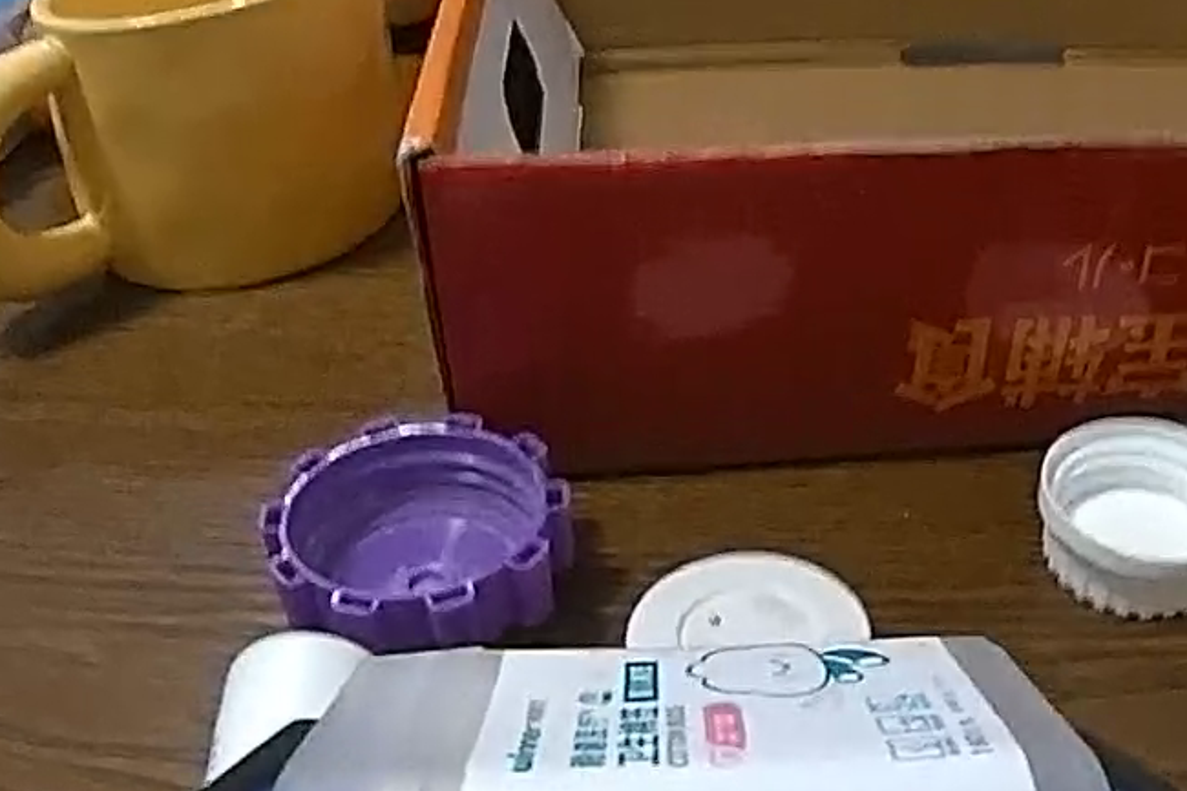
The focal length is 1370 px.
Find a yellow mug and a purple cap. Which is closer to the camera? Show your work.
Yellow mug: at (196, 110), depth ≈ 31.5 cm
Purple cap: at (415, 539), depth ≈ 24.9 cm
Depths: 24.9 < 31.5
Closer to the camera: purple cap
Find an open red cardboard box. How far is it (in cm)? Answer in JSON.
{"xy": [1071, 311], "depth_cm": 25.6}
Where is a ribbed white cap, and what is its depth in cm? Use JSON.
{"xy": [1144, 521], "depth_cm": 24.1}
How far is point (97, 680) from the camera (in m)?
0.230
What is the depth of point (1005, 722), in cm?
11.9
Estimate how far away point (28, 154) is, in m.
0.433
